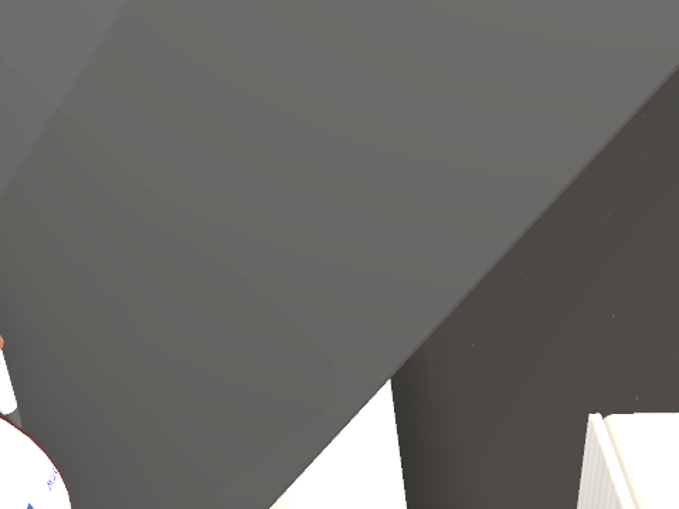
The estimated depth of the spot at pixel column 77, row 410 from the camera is 251 mm.
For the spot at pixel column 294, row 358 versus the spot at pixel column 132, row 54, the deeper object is the spot at pixel column 294, row 358.
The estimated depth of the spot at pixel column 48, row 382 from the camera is 246 mm.
